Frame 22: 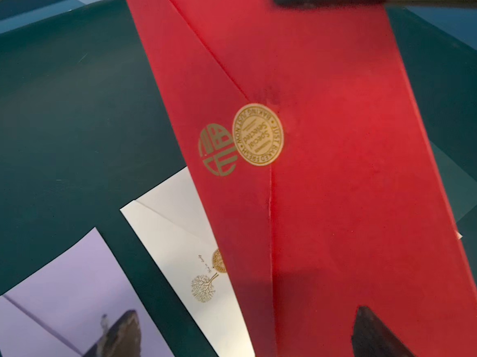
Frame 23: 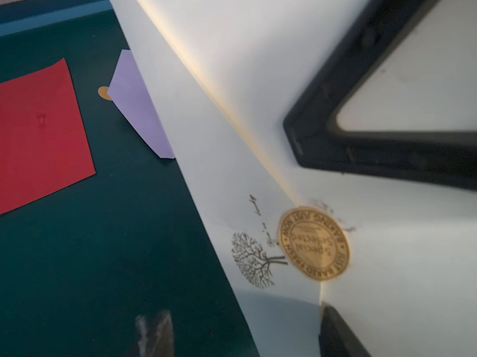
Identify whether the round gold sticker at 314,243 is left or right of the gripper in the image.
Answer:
right
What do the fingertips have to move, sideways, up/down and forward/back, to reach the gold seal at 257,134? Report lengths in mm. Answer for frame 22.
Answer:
right by 5, up by 40, forward by 54
